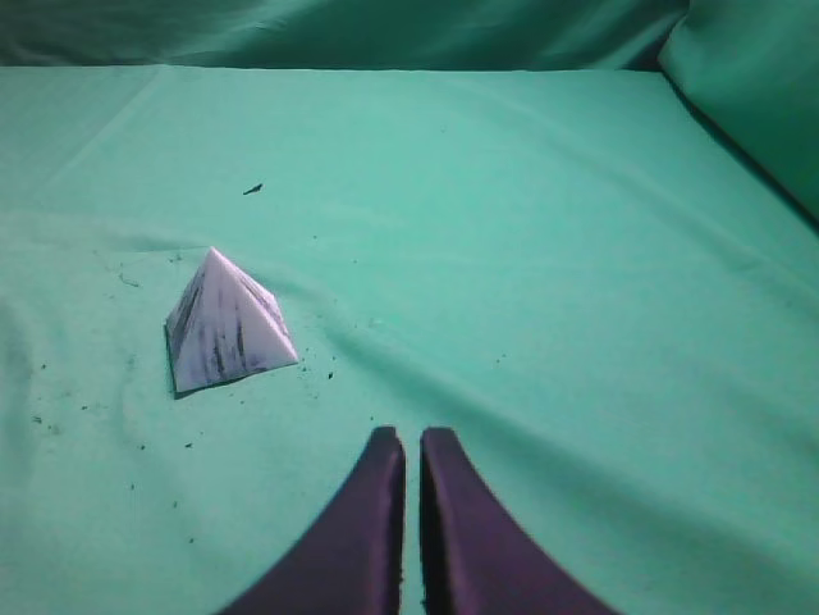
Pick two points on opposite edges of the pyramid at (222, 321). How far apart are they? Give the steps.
Physical size ≈ 6.1 cm
Edge pixels: (205, 257), (238, 377)
Size in the image = √((238 − 205)² + (377 − 257)²) = 124 px
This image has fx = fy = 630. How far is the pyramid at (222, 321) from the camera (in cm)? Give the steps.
Depth = focal length × physical size ÷ size in the image = 630 × 6.1 ÷ 124 = 31.0 cm
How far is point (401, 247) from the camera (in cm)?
41.7
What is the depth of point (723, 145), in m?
0.525
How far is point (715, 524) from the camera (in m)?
0.261
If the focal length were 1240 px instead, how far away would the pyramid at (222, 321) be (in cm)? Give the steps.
Depth = focal length × physical size ÷ size in the image = 1240 × 6.1 ÷ 124 = 61.0 cm
